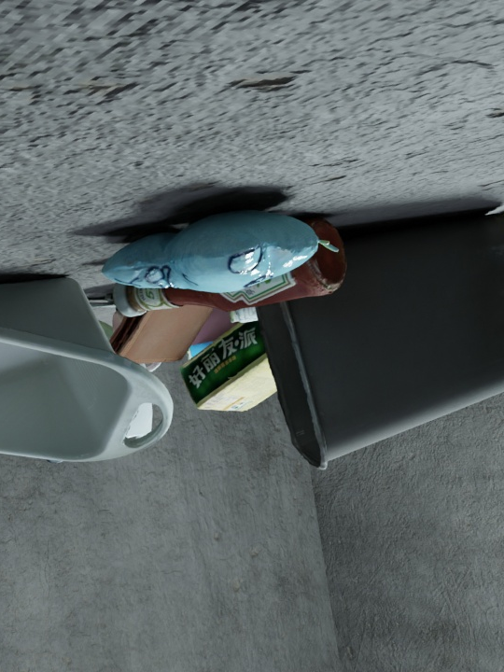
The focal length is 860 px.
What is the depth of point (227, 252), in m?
0.53
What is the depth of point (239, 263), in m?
0.64
